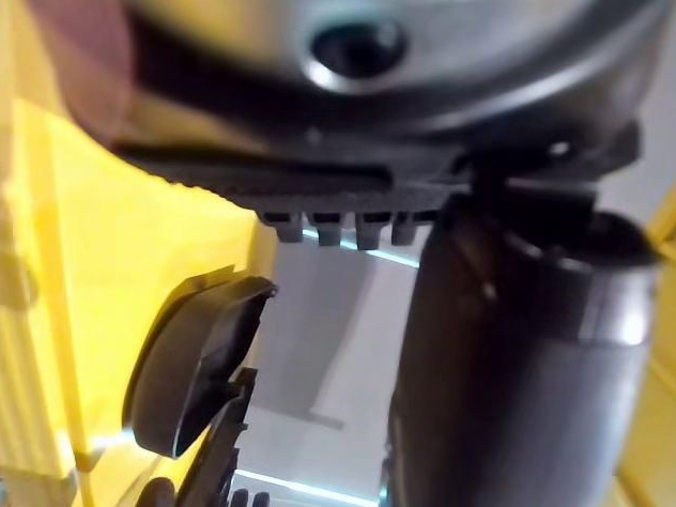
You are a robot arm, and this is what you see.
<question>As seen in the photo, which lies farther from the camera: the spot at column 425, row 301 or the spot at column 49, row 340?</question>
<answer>The spot at column 49, row 340</answer>
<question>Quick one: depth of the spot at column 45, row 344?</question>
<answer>14.6 cm</answer>
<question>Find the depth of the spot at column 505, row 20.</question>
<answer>3.9 cm</answer>
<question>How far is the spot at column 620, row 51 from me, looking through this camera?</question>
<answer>4.1 cm</answer>
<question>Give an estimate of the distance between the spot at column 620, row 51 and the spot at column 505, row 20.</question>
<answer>1.7 cm</answer>
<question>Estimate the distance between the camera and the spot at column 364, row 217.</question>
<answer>9.2 cm</answer>
